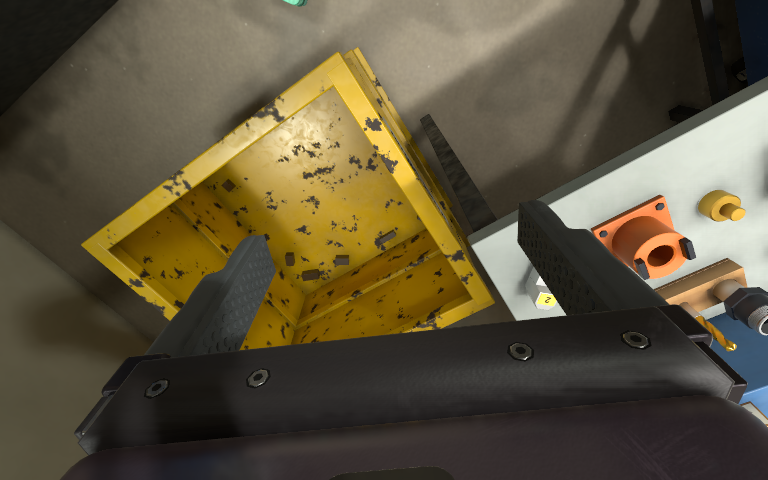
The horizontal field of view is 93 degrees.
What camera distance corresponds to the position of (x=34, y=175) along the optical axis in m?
1.25

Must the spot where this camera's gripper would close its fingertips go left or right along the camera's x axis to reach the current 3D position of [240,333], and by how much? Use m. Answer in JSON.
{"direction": "left", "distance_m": 0.054}

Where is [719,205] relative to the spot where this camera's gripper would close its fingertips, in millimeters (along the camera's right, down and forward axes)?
(342, -35, 213)

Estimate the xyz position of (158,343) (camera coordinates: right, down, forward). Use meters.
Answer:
(-0.064, 0.030, 0.105)

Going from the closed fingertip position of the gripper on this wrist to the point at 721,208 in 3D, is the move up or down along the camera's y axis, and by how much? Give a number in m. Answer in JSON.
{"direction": "up", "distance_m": 0.032}

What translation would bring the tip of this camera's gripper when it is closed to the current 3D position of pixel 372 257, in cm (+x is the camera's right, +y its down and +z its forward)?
(-4.4, 6.2, 111.3)

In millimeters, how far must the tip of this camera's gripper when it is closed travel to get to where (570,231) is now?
72

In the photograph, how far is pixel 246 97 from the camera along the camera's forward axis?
1.13 meters

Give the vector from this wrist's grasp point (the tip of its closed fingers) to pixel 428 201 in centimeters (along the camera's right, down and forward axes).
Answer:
(8.1, -7.2, 52.8)

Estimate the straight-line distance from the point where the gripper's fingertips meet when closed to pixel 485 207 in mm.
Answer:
361

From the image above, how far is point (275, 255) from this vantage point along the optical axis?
127.3 centimetres

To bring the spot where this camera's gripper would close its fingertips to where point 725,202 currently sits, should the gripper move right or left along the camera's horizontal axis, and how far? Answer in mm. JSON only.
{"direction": "right", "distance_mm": 346}

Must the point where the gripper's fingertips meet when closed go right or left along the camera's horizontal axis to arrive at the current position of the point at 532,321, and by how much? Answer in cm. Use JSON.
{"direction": "right", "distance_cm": 2.7}

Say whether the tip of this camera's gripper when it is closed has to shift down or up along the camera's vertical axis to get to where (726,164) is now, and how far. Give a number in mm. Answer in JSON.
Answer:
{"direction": "up", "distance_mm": 76}

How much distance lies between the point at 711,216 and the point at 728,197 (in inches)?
0.90

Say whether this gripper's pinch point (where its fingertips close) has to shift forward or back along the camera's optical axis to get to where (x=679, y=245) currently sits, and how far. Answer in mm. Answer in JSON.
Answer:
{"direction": "forward", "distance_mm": 199}

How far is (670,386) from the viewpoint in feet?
0.19

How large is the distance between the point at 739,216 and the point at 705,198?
1.31 inches

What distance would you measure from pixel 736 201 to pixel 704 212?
2.7 centimetres

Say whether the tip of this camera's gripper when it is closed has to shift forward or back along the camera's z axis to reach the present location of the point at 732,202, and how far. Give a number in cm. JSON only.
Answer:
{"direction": "forward", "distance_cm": 21.1}
